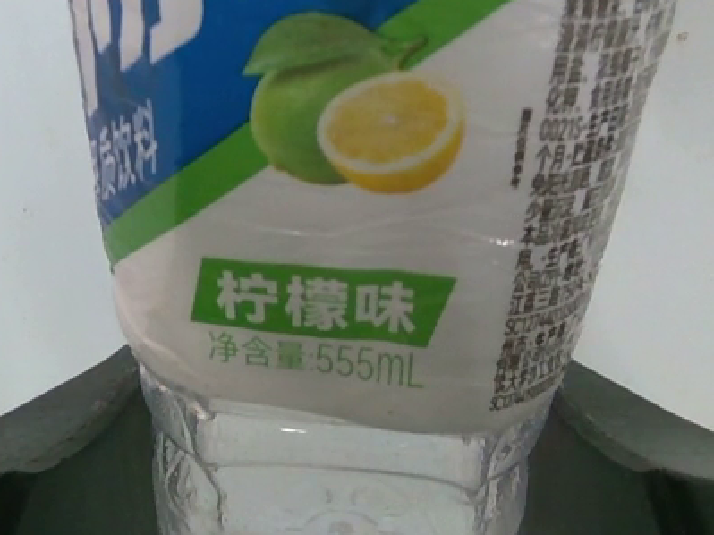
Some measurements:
What is the depth value of point 548,321? No need to be exact.
8 centimetres
What depth does the camera see point 661,145 at? No need to be exact.
30 centimetres
Could you tell me how far apart point 600,489 and point 503,337 really are? No need to be exact.
2 centimetres
I'd like the distance from the camera to point 9,2. No need to be exact.
61 centimetres
For this image, determine the depth of point 149,335. No need to be exact.
8 centimetres
For the log: distance between point 548,321 and point 9,2? No need to be exact.
68 centimetres
What's the distance from my viewpoint to point 503,337? No need to be exact.
8 centimetres
How far back from the lens is point 600,489? No need to be exact.
8 centimetres
